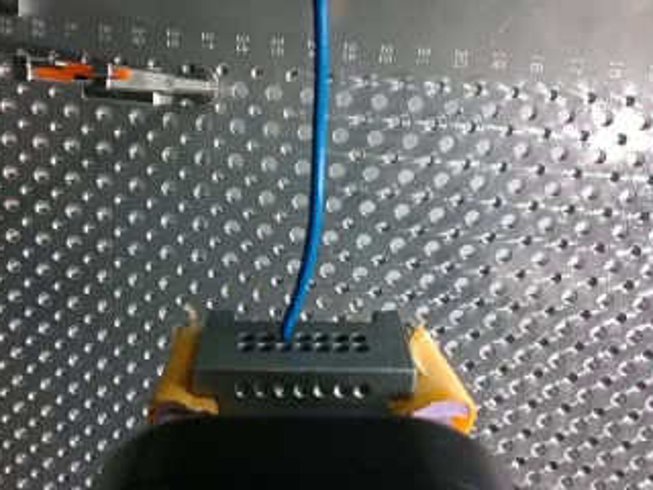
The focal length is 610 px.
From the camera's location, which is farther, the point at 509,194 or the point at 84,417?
the point at 84,417

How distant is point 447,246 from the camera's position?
0.36m

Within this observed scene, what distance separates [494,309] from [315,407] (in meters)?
0.27

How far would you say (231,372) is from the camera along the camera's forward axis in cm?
11.3

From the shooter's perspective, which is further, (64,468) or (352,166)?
(64,468)

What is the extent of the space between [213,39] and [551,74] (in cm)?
18.5

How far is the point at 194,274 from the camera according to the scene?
377mm

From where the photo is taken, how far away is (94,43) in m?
0.35

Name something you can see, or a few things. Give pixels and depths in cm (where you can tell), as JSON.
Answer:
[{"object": "table", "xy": [521, 254], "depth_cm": 36.0}, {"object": "blue cable", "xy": [315, 184]}, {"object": "black connector", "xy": [303, 356], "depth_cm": 11.6}, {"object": "orange-tipped clip", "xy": [113, 80], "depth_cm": 19.5}]

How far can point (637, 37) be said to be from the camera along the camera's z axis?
33.1 centimetres

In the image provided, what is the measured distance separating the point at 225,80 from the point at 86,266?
14.6cm

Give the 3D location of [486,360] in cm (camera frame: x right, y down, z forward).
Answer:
(9.7, 7.0, 37.6)

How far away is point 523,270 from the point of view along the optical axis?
0.36 metres

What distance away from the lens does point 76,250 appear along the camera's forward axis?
0.38m

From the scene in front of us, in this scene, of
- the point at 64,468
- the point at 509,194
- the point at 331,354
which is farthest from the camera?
the point at 64,468

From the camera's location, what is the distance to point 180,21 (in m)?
0.34

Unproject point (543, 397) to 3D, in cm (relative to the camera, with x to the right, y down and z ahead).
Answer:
(13.1, 9.2, 37.9)

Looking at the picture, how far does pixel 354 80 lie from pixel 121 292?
0.640 ft
